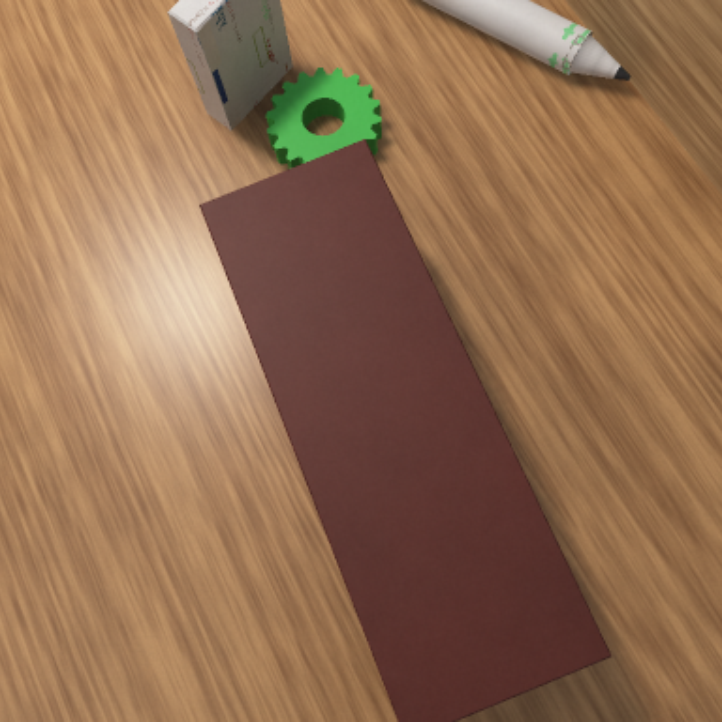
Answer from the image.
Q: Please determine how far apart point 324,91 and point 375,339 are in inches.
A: About 4.8 in
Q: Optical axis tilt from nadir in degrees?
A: About 16°
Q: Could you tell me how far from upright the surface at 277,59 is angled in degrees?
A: About 0°
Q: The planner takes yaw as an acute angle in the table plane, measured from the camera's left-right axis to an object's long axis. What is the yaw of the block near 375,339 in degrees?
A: About 68°
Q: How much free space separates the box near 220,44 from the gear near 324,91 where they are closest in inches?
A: About 0.3 in
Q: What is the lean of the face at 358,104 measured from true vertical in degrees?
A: About 89°
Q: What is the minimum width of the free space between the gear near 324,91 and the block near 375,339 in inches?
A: About 0.8 in
